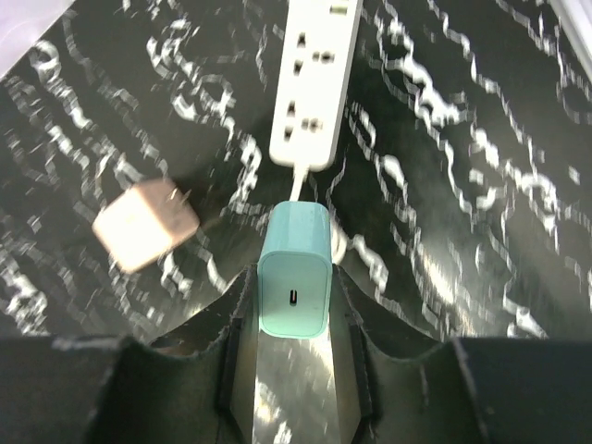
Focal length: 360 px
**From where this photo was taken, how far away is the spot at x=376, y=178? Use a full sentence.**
The camera depth at the spot at x=376, y=178 is 305 millimetres.

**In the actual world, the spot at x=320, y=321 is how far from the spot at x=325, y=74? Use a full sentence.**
Measured point to point, the spot at x=320, y=321 and the spot at x=325, y=74 are 195 millimetres apart.

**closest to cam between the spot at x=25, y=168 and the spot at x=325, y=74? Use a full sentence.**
Between the spot at x=25, y=168 and the spot at x=325, y=74, the lens is nearest to the spot at x=325, y=74.

